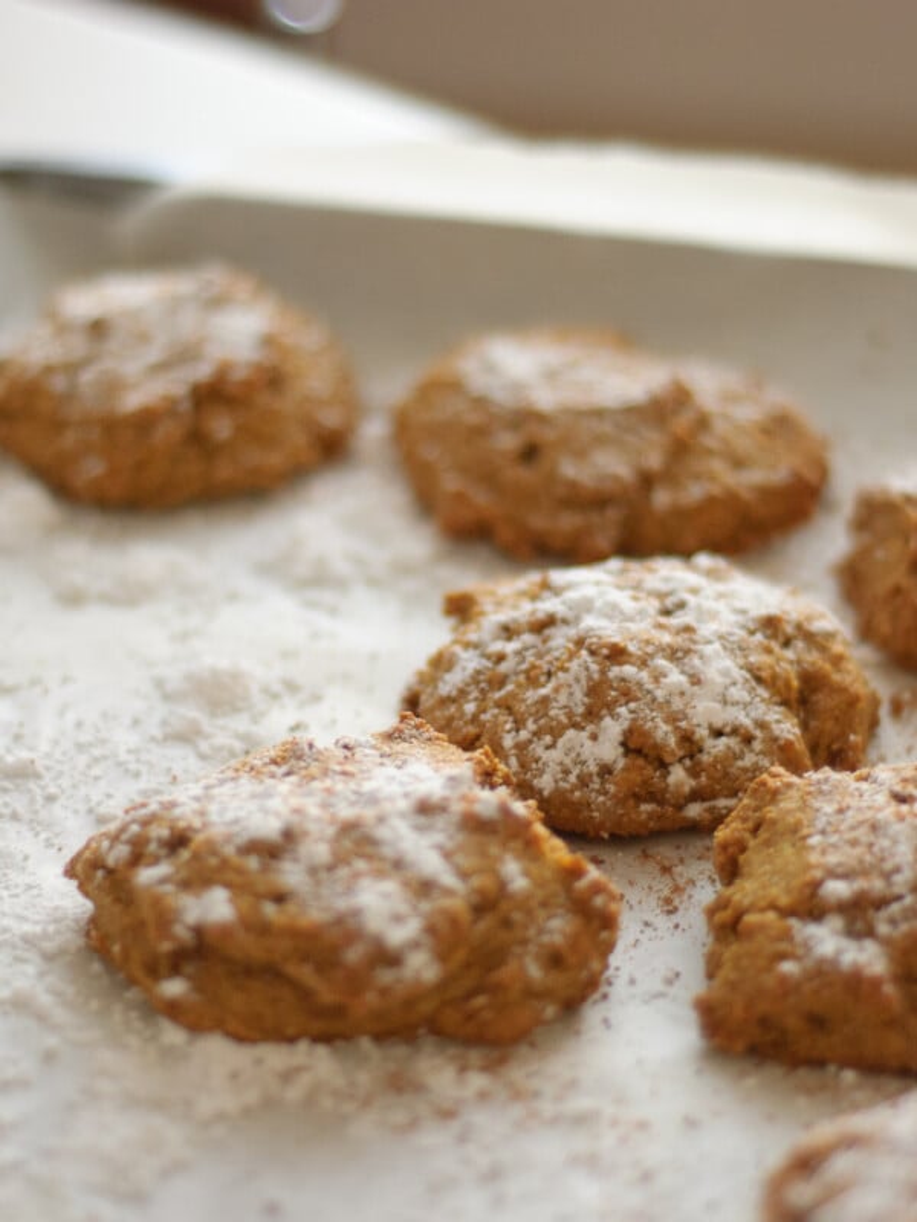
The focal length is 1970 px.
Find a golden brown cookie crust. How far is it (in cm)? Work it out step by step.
Location: (352, 895)
Edge pixels: (68, 872), (618, 909)
Span in pixels = √((618 - 68)² + (909 - 872)²) = 551 px
Physical span ≈ 6.2 cm
Distance from the camera = focal length · physical span / span in pixels = 1970 · 6.2 / 551 = 22.2 cm
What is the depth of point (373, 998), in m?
0.21
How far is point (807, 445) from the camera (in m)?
0.31
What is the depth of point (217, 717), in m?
0.27
